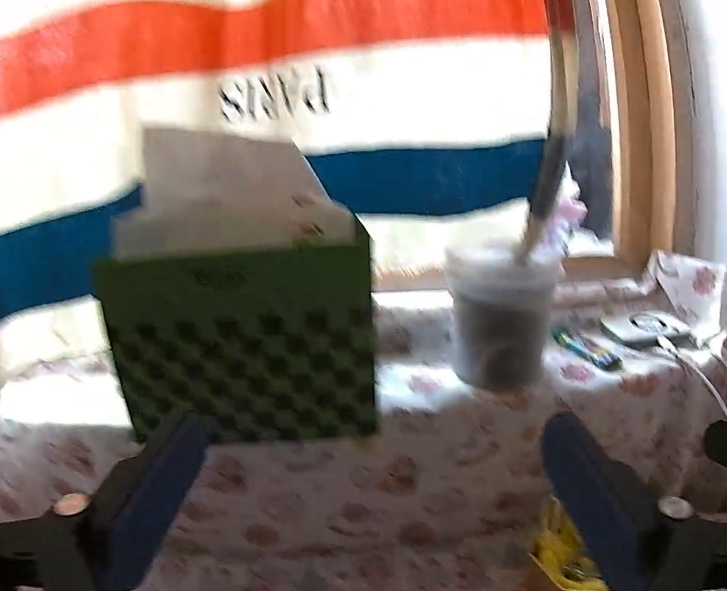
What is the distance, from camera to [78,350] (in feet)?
0.913

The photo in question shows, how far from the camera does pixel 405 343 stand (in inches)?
16.11

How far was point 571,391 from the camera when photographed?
1.050 ft

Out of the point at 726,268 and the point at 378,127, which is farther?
the point at 726,268

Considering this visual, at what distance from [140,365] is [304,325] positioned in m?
0.110

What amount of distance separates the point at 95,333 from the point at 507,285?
0.303 meters

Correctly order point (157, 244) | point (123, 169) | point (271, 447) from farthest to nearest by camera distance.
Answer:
point (271, 447) → point (123, 169) → point (157, 244)

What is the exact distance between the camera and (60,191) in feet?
0.796

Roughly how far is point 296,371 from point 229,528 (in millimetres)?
175

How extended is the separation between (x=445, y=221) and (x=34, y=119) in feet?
1.055

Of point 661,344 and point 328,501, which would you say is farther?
point 661,344

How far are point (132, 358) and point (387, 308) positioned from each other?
0.762 feet

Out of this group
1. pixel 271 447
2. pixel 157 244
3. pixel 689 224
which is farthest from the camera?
pixel 689 224

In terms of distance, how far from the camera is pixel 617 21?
1.294 ft

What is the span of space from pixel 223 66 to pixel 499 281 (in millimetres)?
295

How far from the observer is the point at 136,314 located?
242 mm

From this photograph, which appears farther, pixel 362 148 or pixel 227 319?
pixel 362 148

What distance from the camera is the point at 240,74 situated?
0.347 metres

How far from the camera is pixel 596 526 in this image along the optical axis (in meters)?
0.073

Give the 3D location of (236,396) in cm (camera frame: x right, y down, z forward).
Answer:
(-8.0, 6.4, 26.6)

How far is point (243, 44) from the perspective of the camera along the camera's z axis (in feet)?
1.091

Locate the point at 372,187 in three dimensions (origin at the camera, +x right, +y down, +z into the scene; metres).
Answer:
(0.007, -0.085, 0.343)

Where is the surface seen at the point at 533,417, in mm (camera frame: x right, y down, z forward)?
(132, 95, 317)
